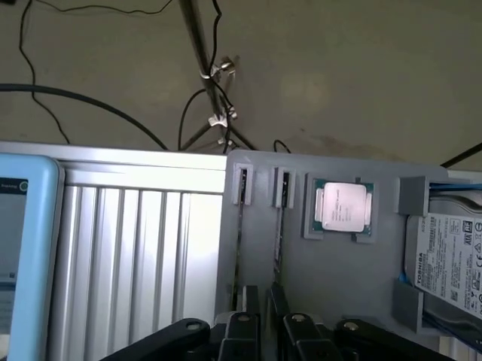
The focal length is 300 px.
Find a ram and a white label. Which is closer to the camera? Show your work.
Ram: at (277, 244), depth ≈ 26.4 cm
White label: at (452, 256), depth ≈ 20.7 cm
Compare the depths: 20.7 < 26.4
Closer to the camera: white label
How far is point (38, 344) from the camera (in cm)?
24.3
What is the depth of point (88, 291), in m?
0.275
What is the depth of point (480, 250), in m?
0.185
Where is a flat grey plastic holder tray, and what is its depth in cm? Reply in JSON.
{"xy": [339, 285], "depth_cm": 26.9}
